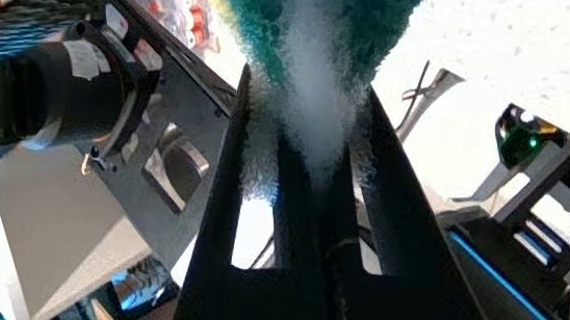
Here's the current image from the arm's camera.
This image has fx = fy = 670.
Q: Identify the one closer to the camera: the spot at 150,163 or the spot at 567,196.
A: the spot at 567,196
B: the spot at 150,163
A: B
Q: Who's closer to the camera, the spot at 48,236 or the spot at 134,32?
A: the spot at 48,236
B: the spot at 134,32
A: B
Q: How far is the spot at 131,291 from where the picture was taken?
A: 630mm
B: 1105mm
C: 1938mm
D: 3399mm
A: C
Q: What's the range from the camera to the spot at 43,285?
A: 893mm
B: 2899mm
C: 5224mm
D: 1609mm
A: D
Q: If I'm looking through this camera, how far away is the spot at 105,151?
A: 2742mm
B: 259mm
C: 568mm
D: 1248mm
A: C
